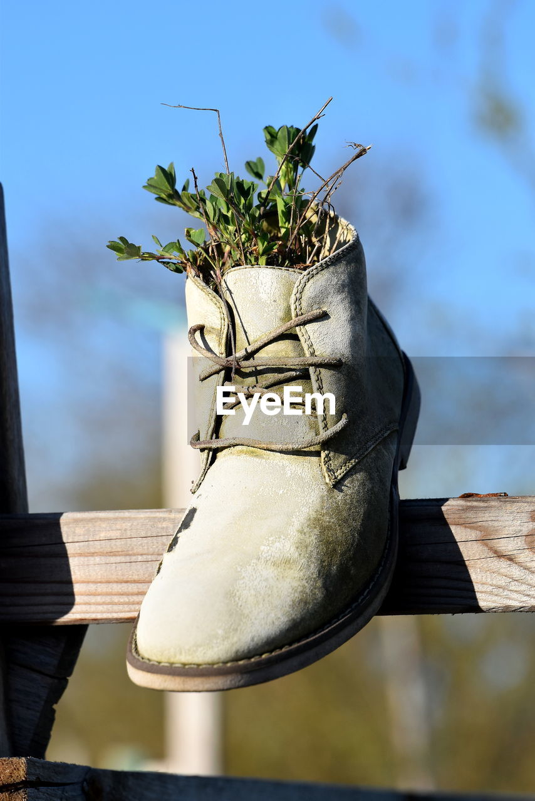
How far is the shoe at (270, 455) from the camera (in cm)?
195.6
